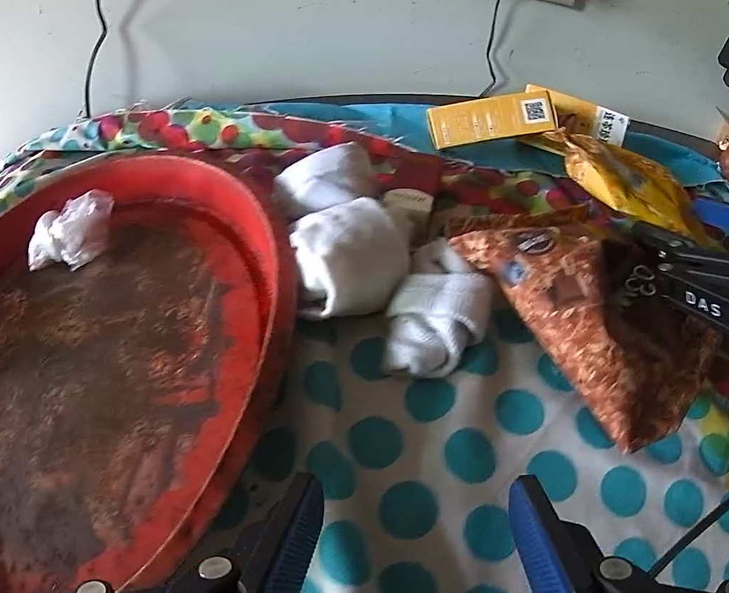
Measured from the camera, the spot at <448, 329> is 187 mm away.
Measured from the camera, the spot at <164, 555> is 119 mm away.
The spot at <354, 501> lies at roughly 155 mm from the camera.
Along the camera's viewing axis, the spot at <484, 580> is 141 mm out.
The z-distance from the camera to the spot at <328, 468> is 161 mm.
The spot at <496, 206> appears at a camera distance of 288 mm.
